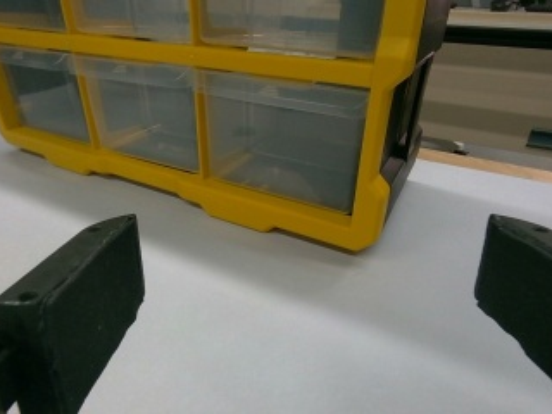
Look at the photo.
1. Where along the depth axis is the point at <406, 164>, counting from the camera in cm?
about 27.9 cm
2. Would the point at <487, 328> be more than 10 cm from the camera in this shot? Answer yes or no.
yes
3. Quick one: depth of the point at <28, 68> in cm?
about 33.5 cm
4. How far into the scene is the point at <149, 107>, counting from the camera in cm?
about 28.9 cm
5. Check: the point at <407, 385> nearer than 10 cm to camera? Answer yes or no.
no
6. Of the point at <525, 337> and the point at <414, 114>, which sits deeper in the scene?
the point at <414, 114>
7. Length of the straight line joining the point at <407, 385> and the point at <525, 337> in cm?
about 9.7 cm
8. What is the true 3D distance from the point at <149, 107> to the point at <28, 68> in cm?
about 14.2 cm
